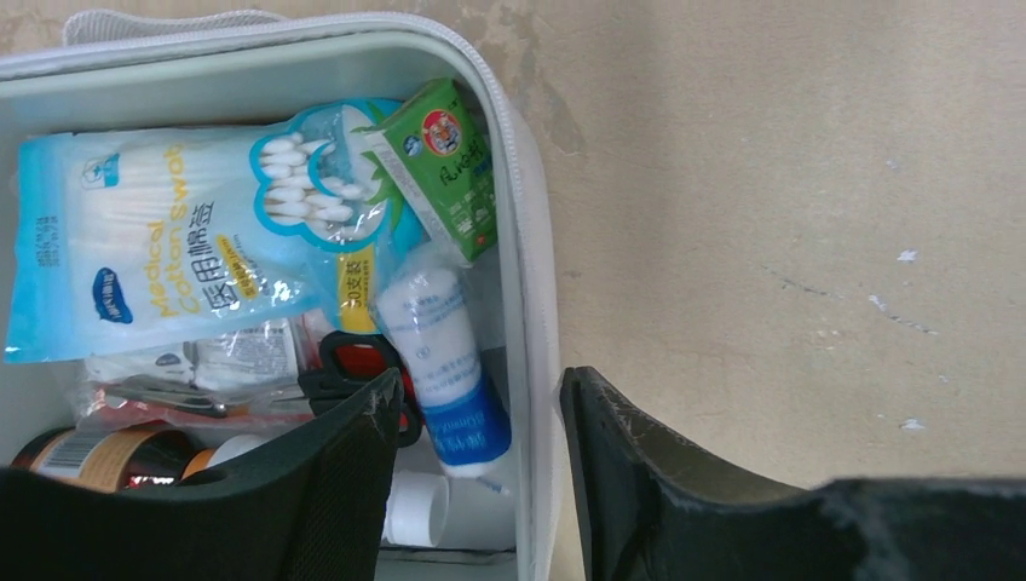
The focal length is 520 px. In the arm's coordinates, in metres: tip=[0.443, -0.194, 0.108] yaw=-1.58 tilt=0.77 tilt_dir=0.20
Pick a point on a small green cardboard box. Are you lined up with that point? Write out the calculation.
Small green cardboard box: at (450, 164)
Going straight down, the gripper lands at: (500, 376)
Gap right in the image ≈ -0.023 m
Gap up in the image ≈ 0.067 m
Image right, in the arm's axes = (cos(yaw), sin(yaw)) = (cos(-1.58), sin(-1.58)) = (-0.009, -1.000)
Image up, in the arm's axes = (-sin(yaw), cos(yaw)) = (1.000, -0.009)
Move = gap right × image right + gap up × image up = -0.023 × (-0.009, -1.000) + 0.067 × (1.000, -0.009) = (0.067, 0.022) m
Target = tip + move = (0.443, -0.194) + (0.067, 0.022) = (0.510, -0.172) m
Distance to move = √(0.067² + 0.022²) = 0.071 m
Lined up (within 0.02 m)? 0.071 ≥ 0.02, so no
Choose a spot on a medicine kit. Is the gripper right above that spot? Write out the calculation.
Medicine kit: at (532, 303)
Going straight down, the gripper lands at: (500, 376)
Gap right in the image ≈ 0.010 m
Gap up in the image ≈ 0.022 m
Image right, in the arm's axes = (cos(yaw), sin(yaw)) = (cos(-1.58), sin(-1.58)) = (-0.009, -1.000)
Image up, in the arm's axes = (-sin(yaw), cos(yaw)) = (1.000, -0.009)
Move = gap right × image right + gap up × image up = 0.010 × (-0.009, -1.000) + 0.022 × (1.000, -0.009) = (0.022, -0.010) m
Target = tip + move = (0.443, -0.194) + (0.022, -0.010) = (0.465, -0.204) m
Distance to move = √(0.022² + (-0.010)²) = 0.024 m
Lined up (within 0.02 m)? 0.024 ≥ 0.02, so no
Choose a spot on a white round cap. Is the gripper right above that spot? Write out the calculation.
White round cap: at (418, 508)
Going straight down, the gripper lands at: (500, 376)
Gap right in the image ≈ -0.042 m
Gap up in the image ≈ -0.065 m
Image right, in the arm's axes = (cos(yaw), sin(yaw)) = (cos(-1.58), sin(-1.58)) = (-0.009, -1.000)
Image up, in the arm's axes = (-sin(yaw), cos(yaw)) = (1.000, -0.009)
Move = gap right × image right + gap up × image up = -0.042 × (-0.009, -1.000) + (-0.065) × (1.000, -0.009) = (-0.065, 0.043) m
Target = tip + move = (0.443, -0.194) + (-0.065, 0.043) = (0.378, -0.151) m
Distance to move = √((-0.065)² + 0.043²) = 0.078 m
Lined up (within 0.02 m)? 0.078 ≥ 0.02, so no
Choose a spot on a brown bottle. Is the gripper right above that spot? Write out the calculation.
Brown bottle: at (85, 454)
Going straight down, the gripper lands at: (500, 376)
Gap right in the image ≈ -0.198 m
Gap up in the image ≈ -0.054 m
Image right, in the arm's axes = (cos(yaw), sin(yaw)) = (cos(-1.58), sin(-1.58)) = (-0.009, -1.000)
Image up, in the arm's axes = (-sin(yaw), cos(yaw)) = (1.000, -0.009)
Move = gap right × image right + gap up × image up = -0.198 × (-0.009, -1.000) + (-0.054) × (1.000, -0.009) = (-0.052, 0.198) m
Target = tip + move = (0.443, -0.194) + (-0.052, 0.198) = (0.391, 0.004) m
Distance to move = √((-0.052)² + 0.198²) = 0.205 m
Lined up (within 0.02 m)? 0.205 ≥ 0.02, so no
